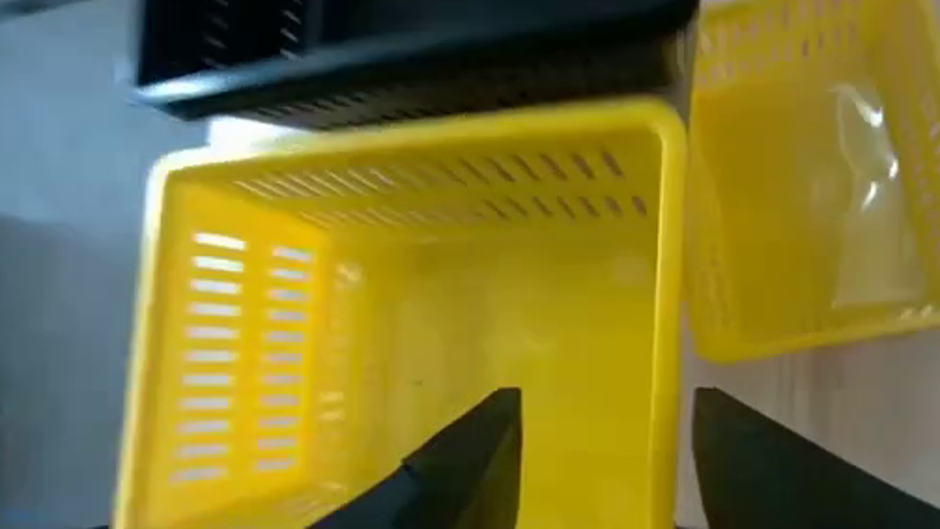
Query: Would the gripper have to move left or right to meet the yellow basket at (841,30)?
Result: Right.
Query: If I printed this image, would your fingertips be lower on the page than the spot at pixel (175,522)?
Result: No.
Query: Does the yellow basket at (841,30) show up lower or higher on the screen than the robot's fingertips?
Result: Higher.
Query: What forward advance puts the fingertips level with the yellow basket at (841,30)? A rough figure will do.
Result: 232 mm.
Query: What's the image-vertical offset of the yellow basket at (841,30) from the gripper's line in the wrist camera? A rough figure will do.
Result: 85 mm up.
